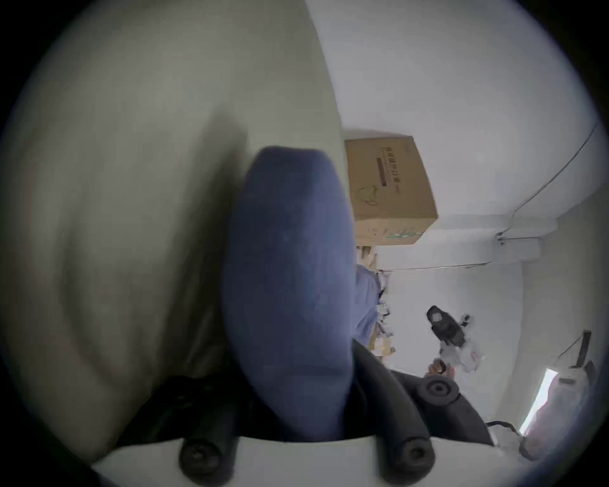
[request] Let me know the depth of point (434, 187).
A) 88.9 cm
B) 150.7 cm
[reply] B) 150.7 cm
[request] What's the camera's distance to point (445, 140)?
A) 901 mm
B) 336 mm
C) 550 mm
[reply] A) 901 mm
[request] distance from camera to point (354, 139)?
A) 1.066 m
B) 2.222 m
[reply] A) 1.066 m
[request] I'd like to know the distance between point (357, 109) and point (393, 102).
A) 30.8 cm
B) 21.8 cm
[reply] B) 21.8 cm
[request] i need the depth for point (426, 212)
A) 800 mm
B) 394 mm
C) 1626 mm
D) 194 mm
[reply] A) 800 mm
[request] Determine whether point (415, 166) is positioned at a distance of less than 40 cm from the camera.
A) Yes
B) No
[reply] B) No
